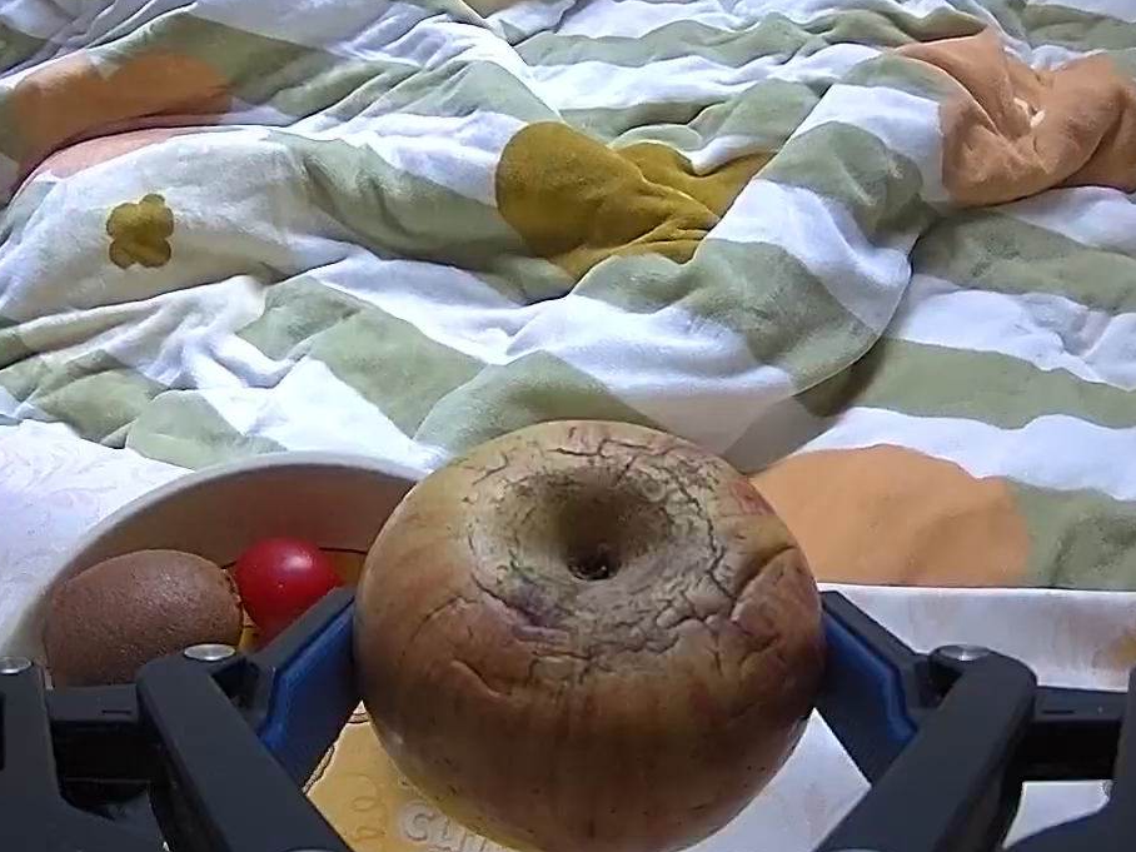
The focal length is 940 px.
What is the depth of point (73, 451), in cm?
34.7
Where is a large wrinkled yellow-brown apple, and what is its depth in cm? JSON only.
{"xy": [591, 622], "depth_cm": 10.6}
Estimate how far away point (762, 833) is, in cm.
21.2
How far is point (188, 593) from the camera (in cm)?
23.6
